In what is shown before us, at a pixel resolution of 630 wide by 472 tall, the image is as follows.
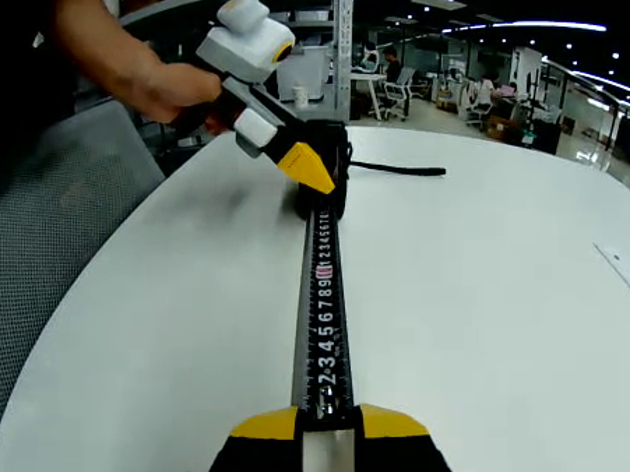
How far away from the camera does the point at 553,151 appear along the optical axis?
347.5 cm

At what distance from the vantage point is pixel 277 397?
13.6cm

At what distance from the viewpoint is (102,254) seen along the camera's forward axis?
25.2cm

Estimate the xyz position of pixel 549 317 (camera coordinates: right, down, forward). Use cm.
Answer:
(17.9, 5.8, 16.7)

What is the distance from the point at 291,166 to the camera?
0.789 feet

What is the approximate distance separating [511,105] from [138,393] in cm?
542.2

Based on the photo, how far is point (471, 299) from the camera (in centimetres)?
19.0

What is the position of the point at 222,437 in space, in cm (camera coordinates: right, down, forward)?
(-4.8, 9.8, 11.6)

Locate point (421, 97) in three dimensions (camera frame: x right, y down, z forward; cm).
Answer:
(213.2, -295.1, 538.5)

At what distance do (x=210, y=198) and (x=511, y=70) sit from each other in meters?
6.769

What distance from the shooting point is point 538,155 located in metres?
0.570

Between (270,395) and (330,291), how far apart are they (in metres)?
0.072

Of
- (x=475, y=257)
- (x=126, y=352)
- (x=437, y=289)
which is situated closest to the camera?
(x=126, y=352)

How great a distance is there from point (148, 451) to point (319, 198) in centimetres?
23.3

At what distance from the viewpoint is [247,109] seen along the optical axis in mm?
222

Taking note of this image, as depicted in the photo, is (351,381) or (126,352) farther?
(126,352)

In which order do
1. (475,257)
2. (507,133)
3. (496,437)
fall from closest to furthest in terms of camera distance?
1. (496,437)
2. (475,257)
3. (507,133)

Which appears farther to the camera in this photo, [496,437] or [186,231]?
[186,231]

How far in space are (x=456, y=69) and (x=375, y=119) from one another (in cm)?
260.9

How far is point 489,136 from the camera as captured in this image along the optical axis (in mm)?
3897

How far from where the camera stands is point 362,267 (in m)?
0.223

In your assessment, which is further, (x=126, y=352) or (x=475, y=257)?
(x=475, y=257)

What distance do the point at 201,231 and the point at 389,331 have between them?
19.9 centimetres
